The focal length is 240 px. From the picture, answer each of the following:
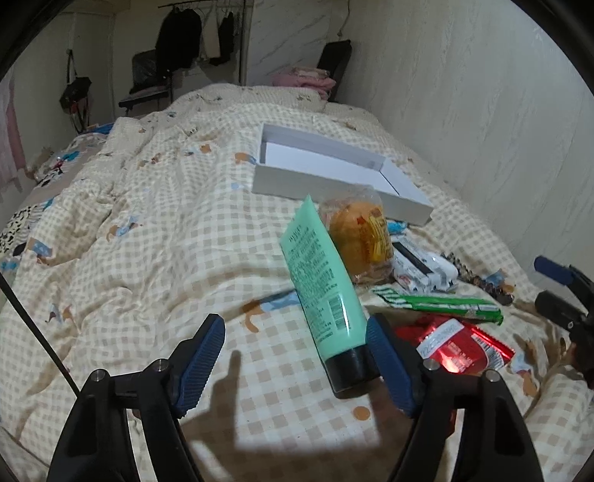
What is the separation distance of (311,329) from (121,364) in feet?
0.64

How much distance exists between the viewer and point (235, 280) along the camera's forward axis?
0.588 feet

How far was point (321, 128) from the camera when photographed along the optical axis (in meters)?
0.51

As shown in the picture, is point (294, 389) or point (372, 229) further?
point (372, 229)

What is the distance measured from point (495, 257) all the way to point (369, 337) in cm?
28.0

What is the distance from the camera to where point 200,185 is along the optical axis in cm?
33.9

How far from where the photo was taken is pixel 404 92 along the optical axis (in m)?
0.89

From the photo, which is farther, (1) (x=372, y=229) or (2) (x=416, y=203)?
(2) (x=416, y=203)

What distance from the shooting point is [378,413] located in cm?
10.4

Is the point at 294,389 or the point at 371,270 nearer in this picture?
the point at 294,389

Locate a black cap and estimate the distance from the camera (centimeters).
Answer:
(350, 369), 11.1 centimeters

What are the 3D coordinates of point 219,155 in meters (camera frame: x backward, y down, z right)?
(-0.343, -0.136, -0.121)

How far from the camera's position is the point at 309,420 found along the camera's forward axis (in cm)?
10.2

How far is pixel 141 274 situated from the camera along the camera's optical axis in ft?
0.79

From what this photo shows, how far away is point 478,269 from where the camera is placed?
0.26 meters

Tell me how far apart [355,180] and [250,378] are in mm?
349

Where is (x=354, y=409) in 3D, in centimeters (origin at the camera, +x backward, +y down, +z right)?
(-10.7, 9.6, 3.3)

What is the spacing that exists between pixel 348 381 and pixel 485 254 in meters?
0.28

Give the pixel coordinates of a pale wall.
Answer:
(493, 89)
